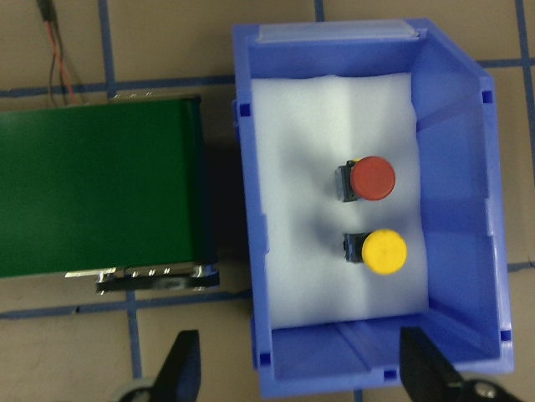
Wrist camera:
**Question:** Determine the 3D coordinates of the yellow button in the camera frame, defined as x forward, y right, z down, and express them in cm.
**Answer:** (32.4, 9.5, 4.5)

